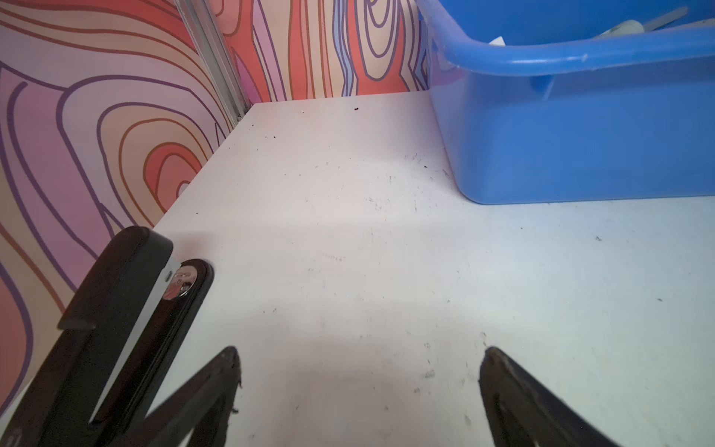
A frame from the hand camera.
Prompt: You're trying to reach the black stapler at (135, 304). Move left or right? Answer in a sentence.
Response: With the gripper as reference, the black stapler at (135, 304) sits to the left.

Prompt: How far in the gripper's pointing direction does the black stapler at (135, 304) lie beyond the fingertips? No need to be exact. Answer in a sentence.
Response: Looking down the gripper's axis, the fingertips are behind the black stapler at (135, 304) by 5 centimeters.

